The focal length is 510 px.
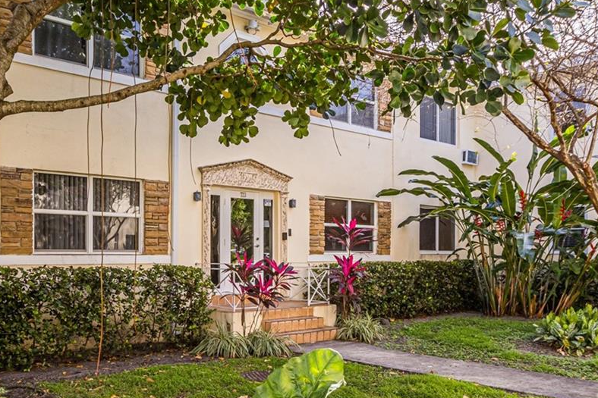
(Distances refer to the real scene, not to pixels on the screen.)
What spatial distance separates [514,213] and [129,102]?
755 cm

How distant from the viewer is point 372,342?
28.7 ft

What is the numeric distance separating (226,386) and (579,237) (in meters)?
8.73

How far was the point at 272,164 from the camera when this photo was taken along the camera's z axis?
10.5 metres

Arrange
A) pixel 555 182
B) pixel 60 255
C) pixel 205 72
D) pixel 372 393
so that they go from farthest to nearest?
pixel 555 182, pixel 60 255, pixel 205 72, pixel 372 393

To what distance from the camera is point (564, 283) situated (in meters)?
10.8

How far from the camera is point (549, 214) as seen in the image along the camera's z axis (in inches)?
401

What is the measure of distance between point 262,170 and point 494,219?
15.7ft

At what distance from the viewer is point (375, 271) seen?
421 inches

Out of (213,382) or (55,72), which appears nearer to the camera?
(213,382)

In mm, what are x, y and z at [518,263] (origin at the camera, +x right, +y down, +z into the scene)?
(4395, 1407, 10984)

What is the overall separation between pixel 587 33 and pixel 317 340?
6.14 meters

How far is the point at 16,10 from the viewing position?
15.2 ft

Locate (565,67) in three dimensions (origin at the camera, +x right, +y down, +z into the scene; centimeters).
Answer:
(405, -195, 886)

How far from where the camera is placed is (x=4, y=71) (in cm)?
432

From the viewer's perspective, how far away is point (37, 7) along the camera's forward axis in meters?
4.66

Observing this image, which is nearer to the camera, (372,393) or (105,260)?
(372,393)

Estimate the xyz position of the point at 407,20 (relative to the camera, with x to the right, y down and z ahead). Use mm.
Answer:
(863, -1464, 4647)

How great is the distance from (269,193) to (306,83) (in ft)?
13.2

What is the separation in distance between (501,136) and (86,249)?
477 inches

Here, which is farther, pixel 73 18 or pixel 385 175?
pixel 385 175

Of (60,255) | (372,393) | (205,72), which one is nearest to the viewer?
(372,393)

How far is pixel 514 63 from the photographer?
440 cm
